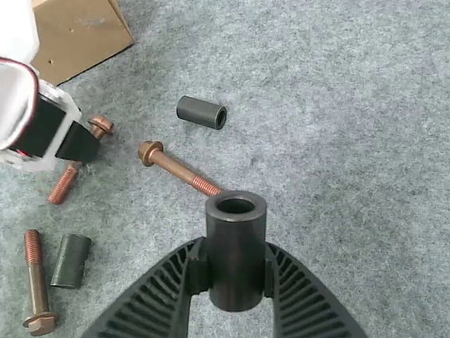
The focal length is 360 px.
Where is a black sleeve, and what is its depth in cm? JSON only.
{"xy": [234, 227], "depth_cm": 11.1}
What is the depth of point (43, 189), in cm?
27.9
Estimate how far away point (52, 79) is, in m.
0.31
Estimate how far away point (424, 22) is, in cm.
28.4
